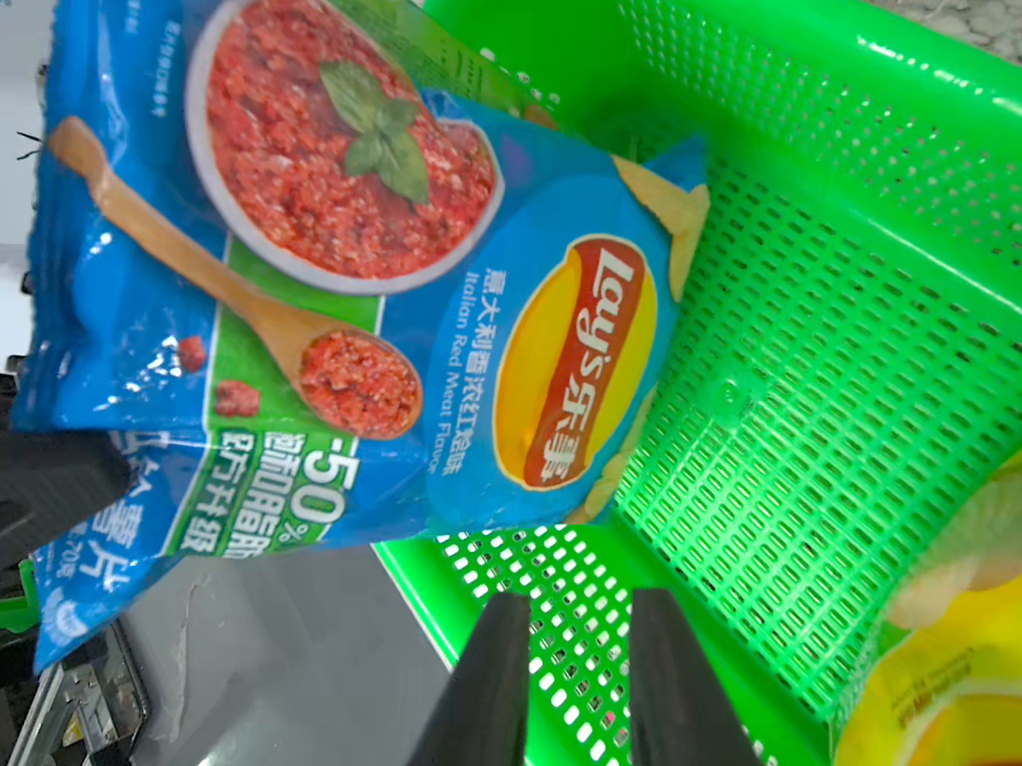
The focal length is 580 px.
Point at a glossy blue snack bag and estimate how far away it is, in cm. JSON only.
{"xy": [356, 285], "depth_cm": 13.1}
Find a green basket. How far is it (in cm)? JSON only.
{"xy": [975, 256], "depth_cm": 21.5}
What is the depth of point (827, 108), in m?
0.202
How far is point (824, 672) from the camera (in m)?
0.249
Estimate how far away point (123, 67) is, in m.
0.097
